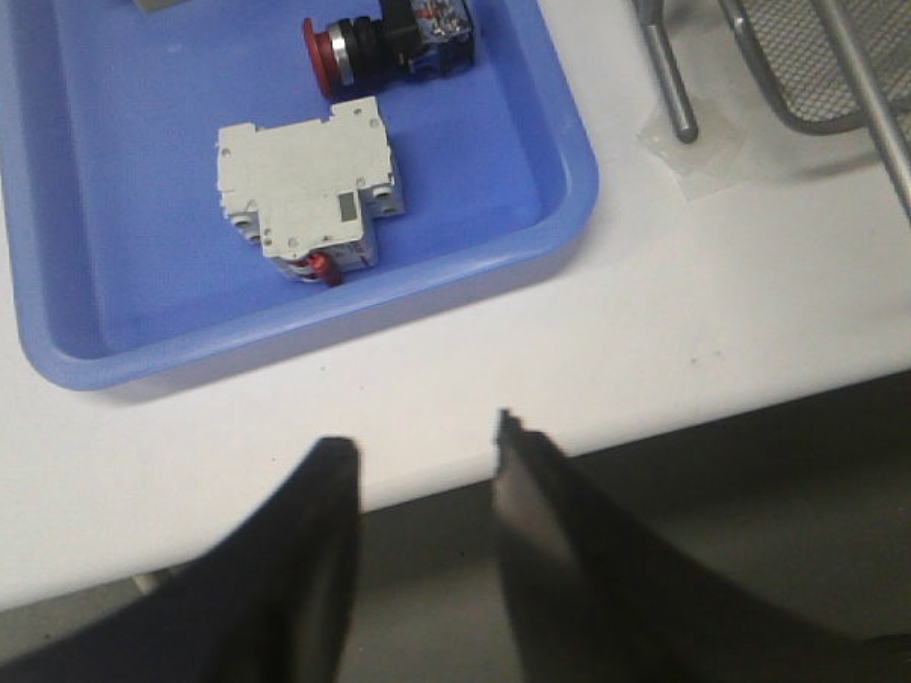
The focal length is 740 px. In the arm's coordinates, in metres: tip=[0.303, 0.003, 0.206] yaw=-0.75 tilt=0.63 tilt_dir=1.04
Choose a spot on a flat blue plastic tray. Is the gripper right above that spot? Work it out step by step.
Flat blue plastic tray: pixel (124, 194)
Where the gripper would land: (488, 518)
Offset right in the picture ≈ -0.177 m
Offset up in the picture ≈ 0.148 m
Picture right, in the arm's axes = (cos(yaw), sin(yaw)) = (cos(-0.75), sin(-0.75)) = (0.732, -0.682)
Picture up, in the arm's axes = (-sin(yaw), cos(yaw)) = (0.682, 0.732)
Move = offset right · picture right + offset up · picture up = -0.177 · (0.732, -0.682) + 0.148 · (0.682, 0.732) = (-0.029, 0.229) m
Goal = tip + move = (0.303, 0.003) + (-0.029, 0.229) = (0.274, 0.232) m
Length of the move = √((-0.029)² + 0.229²) = 0.231 m
Lined up (within 0.02 m)? 0.231 ≥ 0.02, so no
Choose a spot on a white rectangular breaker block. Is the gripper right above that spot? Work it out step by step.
White rectangular breaker block: pixel (307, 194)
Where the gripper would land: (488, 518)
Offset right in the picture ≈ -0.074 m
Offset up in the picture ≈ 0.129 m
Picture right, in the arm's axes = (cos(yaw), sin(yaw)) = (cos(-0.75), sin(-0.75)) = (0.732, -0.682)
Picture up, in the arm's axes = (-sin(yaw), cos(yaw)) = (0.682, 0.732)
Move = offset right · picture right + offset up · picture up = -0.074 · (0.732, -0.682) + 0.129 · (0.682, 0.732) = (0.034, 0.145) m
Goal = tip + move = (0.303, 0.003) + (0.034, 0.145) = (0.337, 0.148) m
Length of the move = √(0.034² + 0.145²) = 0.149 m
Lined up (within 0.02 m)? 0.149 ≥ 0.02, so no
